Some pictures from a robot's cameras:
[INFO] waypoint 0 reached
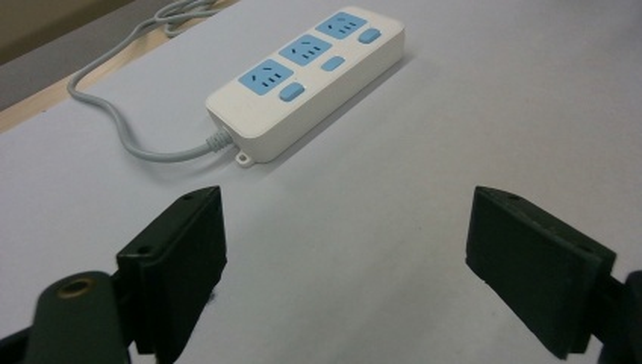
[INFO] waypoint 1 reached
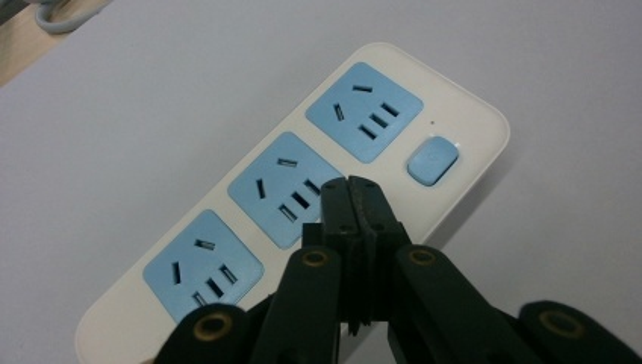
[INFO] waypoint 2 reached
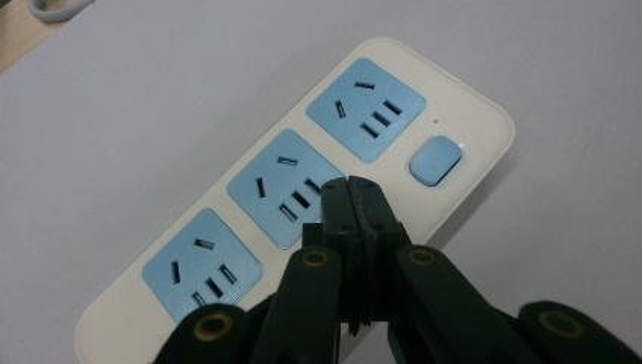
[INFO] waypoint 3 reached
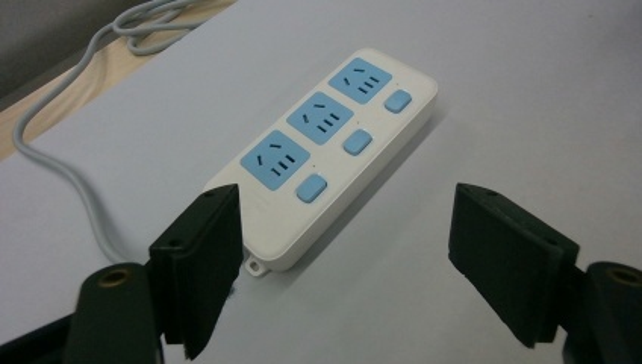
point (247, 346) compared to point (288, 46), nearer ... Point (247, 346).
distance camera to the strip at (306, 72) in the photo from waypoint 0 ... 25.4 cm.
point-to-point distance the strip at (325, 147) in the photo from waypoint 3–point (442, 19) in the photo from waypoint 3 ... 19.4 cm.
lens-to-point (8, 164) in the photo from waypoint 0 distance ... 29.5 cm.
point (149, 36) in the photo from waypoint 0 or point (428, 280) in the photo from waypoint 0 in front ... Point (428, 280) in the photo from waypoint 0.
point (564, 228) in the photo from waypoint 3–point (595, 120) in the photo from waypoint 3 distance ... 9.4 cm.
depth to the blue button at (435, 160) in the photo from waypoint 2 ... 11.6 cm.
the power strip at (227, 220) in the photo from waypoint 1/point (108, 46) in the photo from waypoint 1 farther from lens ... Point (108, 46) in the photo from waypoint 1.
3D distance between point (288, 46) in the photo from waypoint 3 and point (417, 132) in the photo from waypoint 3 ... 15.4 cm.
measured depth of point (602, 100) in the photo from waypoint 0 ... 23.0 cm.
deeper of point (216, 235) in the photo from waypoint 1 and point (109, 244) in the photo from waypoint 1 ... Point (109, 244) in the photo from waypoint 1.
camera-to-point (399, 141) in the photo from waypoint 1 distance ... 12.3 cm.
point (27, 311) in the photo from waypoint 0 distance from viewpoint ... 20.3 cm.
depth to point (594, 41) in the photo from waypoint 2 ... 15.7 cm.
